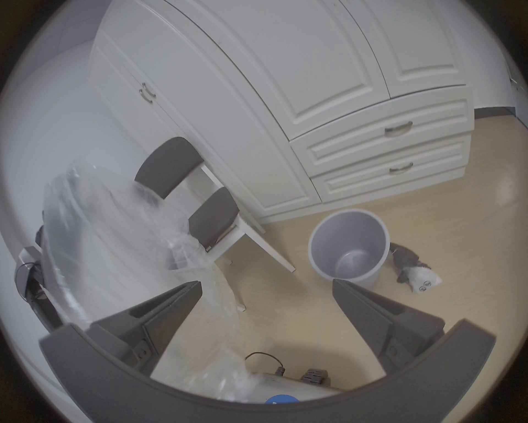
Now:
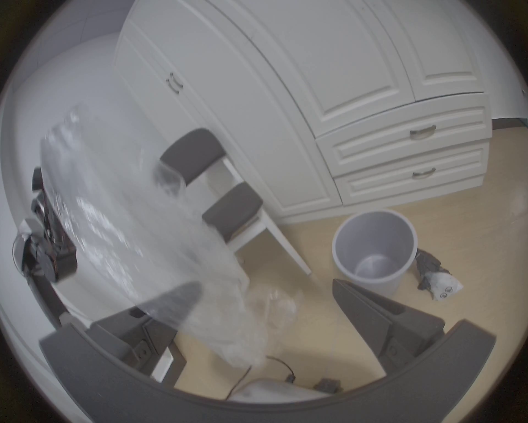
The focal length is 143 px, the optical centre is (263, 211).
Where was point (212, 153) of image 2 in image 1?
[190, 162]
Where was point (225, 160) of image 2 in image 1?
[203, 167]
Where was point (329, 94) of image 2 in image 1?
[300, 96]
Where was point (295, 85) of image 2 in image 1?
[265, 90]
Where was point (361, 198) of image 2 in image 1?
[339, 195]
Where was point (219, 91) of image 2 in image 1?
[191, 99]
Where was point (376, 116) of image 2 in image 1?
[349, 116]
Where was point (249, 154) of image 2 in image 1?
[226, 159]
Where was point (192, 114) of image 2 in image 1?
[168, 123]
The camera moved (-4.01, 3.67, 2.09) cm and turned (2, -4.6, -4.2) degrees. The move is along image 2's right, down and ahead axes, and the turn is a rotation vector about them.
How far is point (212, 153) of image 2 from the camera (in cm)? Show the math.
In image 1: (190, 162)
Lens distortion: too large to triangulate
Estimated depth ≈ 63.7 cm
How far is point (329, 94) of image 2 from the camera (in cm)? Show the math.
In image 1: (300, 96)
Lens distortion: too large to triangulate
Estimated depth ≈ 36.3 cm
